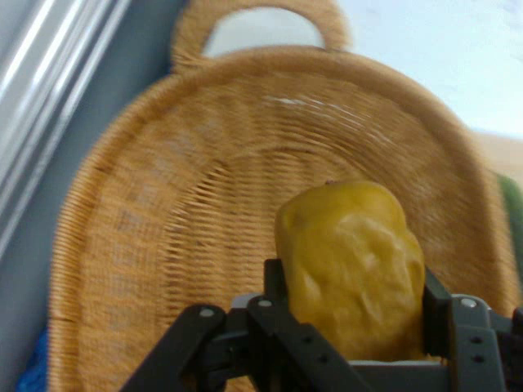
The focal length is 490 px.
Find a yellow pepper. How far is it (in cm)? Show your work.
Pixel: (351, 265)
Endpoints: (285, 276), (424, 267)
Apparent span = sqrt((424 - 285)^2 + (276 - 267)^2) = 139 px
Physical span: about 4.4 cm
Distance from the camera = focal length * physical span / apparent span = 490 * 4.4 / 139 = 15.5 cm
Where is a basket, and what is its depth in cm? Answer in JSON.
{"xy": [164, 246], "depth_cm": 36.3}
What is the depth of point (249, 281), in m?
0.353
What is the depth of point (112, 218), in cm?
33.9
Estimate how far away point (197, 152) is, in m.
0.367
